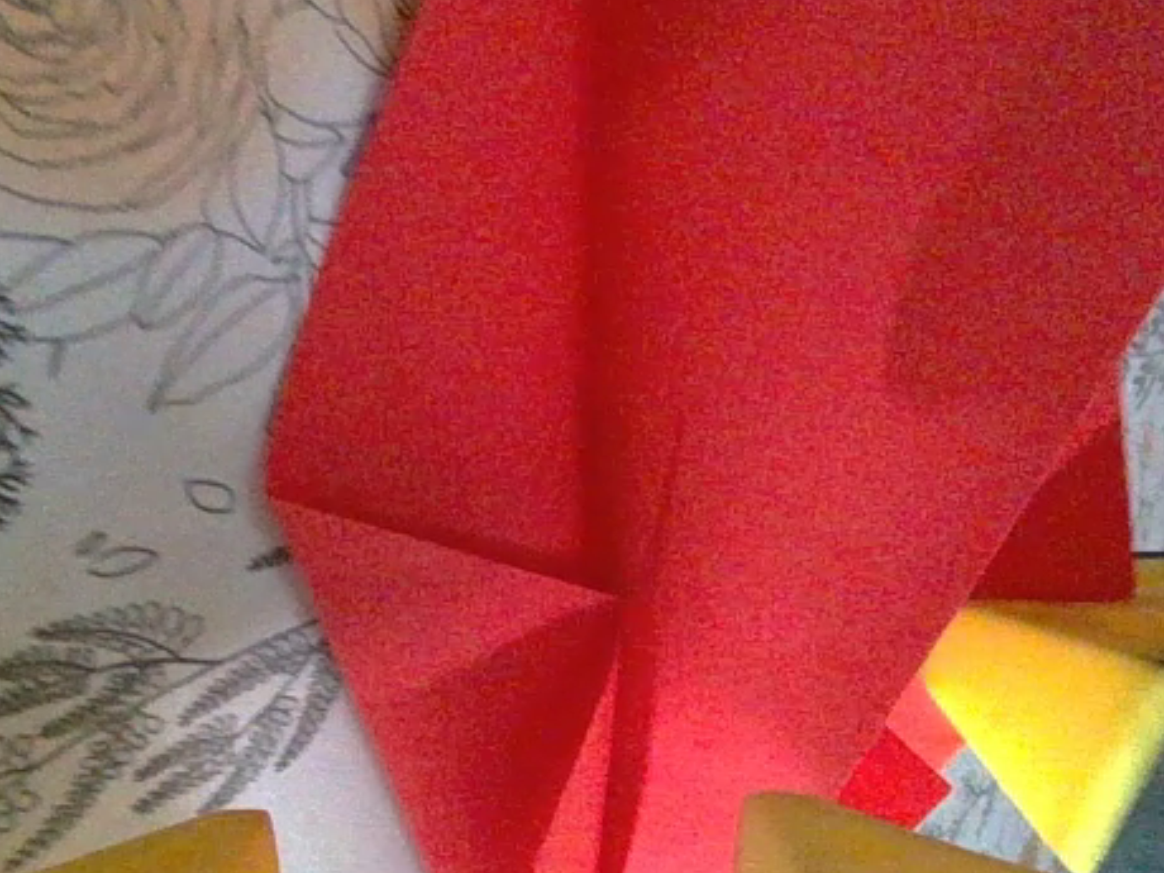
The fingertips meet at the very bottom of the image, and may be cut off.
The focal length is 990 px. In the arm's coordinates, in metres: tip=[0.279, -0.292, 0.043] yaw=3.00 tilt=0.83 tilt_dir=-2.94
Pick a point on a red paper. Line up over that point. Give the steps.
Red paper: at (770, 208)
Spot straight below the gripper: (338, 759)
Error right in the picture ~ 0.034 m
Error up in the picture ~ 0.060 m
Picture right, in the arm's axes = (cos(yaw), sin(yaw)) = (cos(3.00), sin(3.00)) = (-0.990, 0.141)
Picture up, in the arm's axes = (-sin(yaw), cos(yaw)) = (-0.141, -0.990)
Move = error right * picture right + error up * picture up = 0.034 * (-0.990, 0.141) + 0.060 * (-0.141, -0.990) = (-0.042, -0.055) m
Target = tip + move = (0.279, -0.292) + (-0.042, -0.055) = (0.237, -0.347) m
Length of the move = sqrt((-0.042)**2 + (-0.055)**2) = 0.069 m
Lined up already (within 0.02 m)? 0.069 >= 0.02, so no
